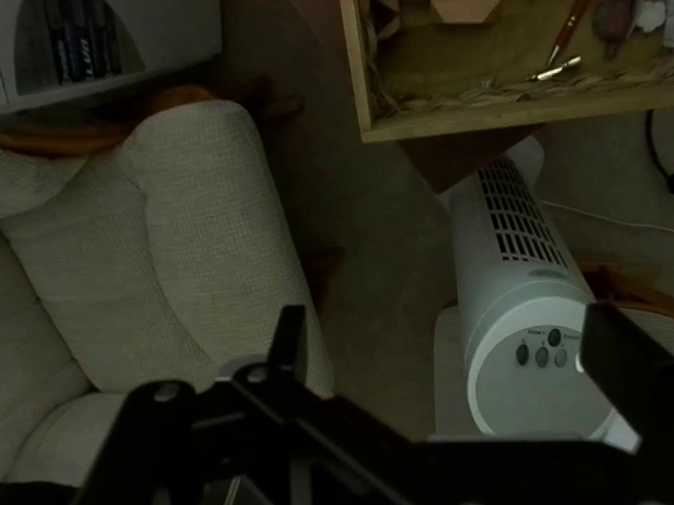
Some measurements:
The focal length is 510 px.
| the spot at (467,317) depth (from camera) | 58.0 cm |
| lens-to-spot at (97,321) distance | 96.1 cm |
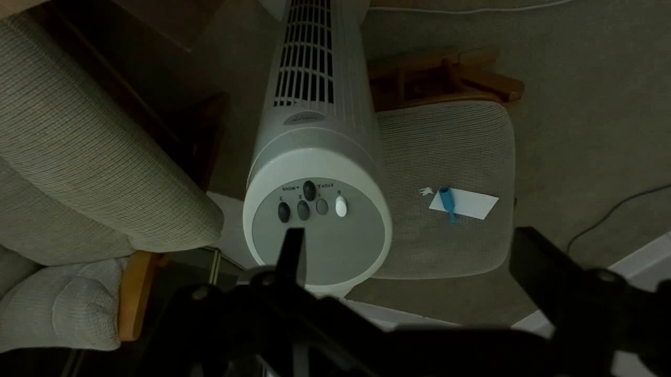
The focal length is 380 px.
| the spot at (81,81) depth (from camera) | 59.7 cm |
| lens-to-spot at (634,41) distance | 103.4 cm |
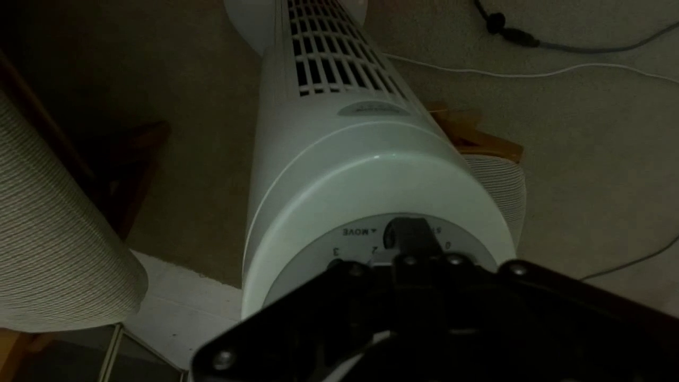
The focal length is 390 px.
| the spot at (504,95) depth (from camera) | 97.6 cm |
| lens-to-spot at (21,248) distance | 44.8 cm |
